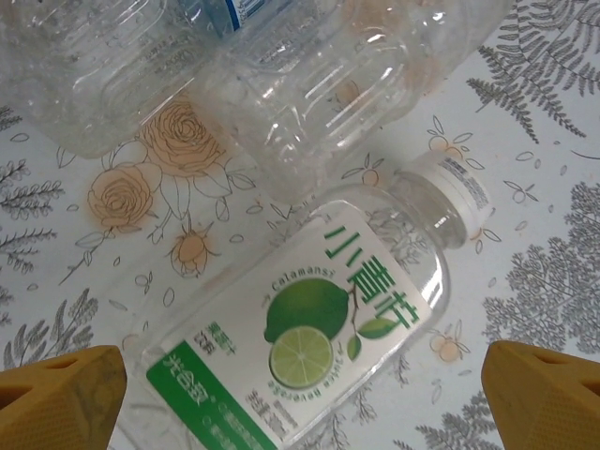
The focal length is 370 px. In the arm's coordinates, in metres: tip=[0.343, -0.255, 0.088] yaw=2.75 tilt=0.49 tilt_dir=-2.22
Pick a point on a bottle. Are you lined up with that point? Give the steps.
Bottle: at (288, 332)
Spot straight below the gripper: (289, 327)
Offset right in the image ≈ -0.001 m
Offset up in the image ≈ -0.001 m
Image right, in the arm's axes = (cos(yaw), sin(yaw)) = (cos(2.75), sin(2.75)) = (-0.924, 0.382)
Image up, in the arm's axes = (-sin(yaw), cos(yaw)) = (-0.382, -0.924)
Move = offset right × image right + offset up × image up = -0.001 × (-0.924, 0.382) + (-0.001) × (-0.382, -0.924) = (0.001, 0.001) m
Target = tip + move = (0.343, -0.255) + (0.001, 0.001) = (0.344, -0.254) m
Distance to move = √(0.001² + 0.001²) = 0.001 m
Lined up (within 0.02 m)? 0.001 < 0.02, so yes
